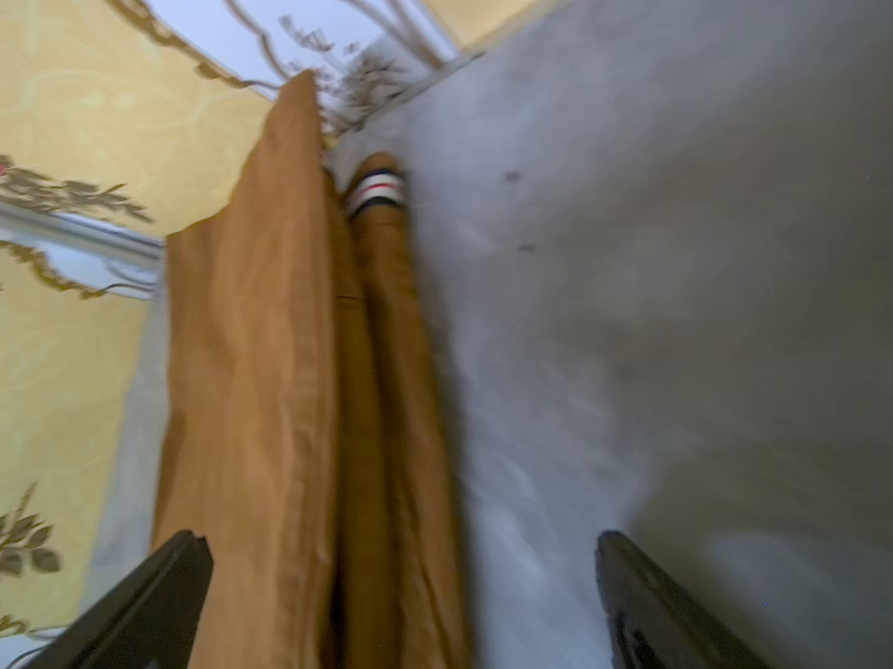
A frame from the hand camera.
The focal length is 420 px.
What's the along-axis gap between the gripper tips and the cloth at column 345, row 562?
~2.2 cm.

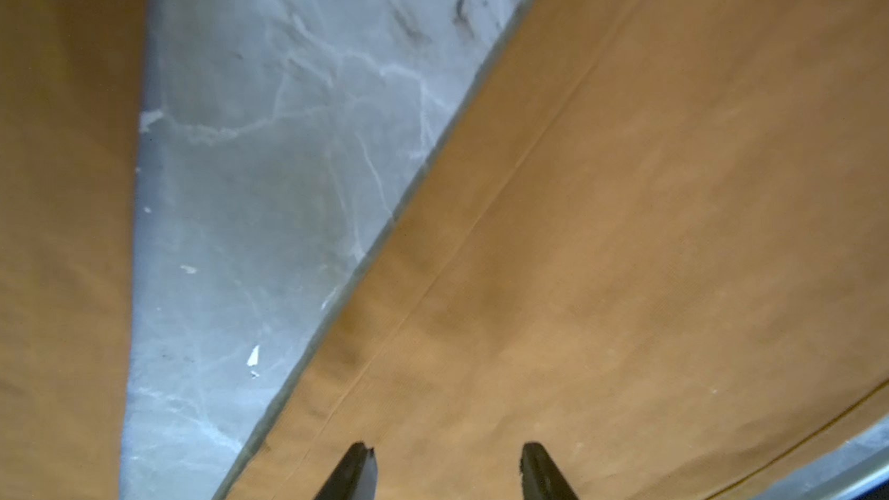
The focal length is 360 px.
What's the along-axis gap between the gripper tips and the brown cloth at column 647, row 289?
~3.0 cm.

